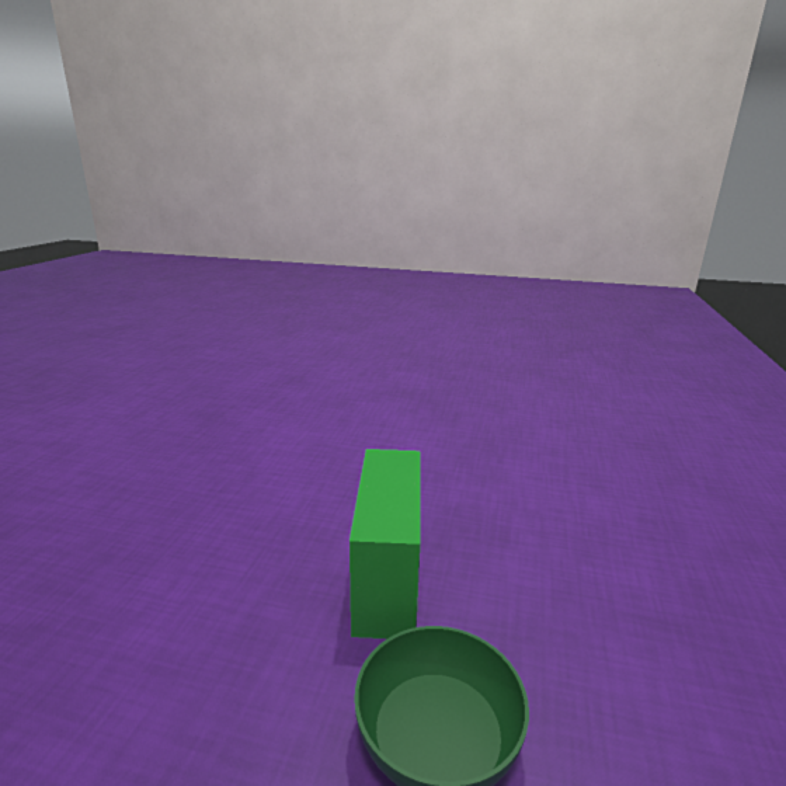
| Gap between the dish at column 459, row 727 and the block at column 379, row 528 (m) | 0.015 |
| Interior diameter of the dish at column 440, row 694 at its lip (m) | 0.066 |
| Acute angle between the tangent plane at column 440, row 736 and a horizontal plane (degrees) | 0 |
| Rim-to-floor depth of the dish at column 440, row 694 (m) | 0.021 |
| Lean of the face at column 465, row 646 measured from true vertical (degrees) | 11 |
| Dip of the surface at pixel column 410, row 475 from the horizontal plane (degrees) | 0 |
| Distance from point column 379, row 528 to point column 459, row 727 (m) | 0.088 |
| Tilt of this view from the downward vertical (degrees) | 66 |
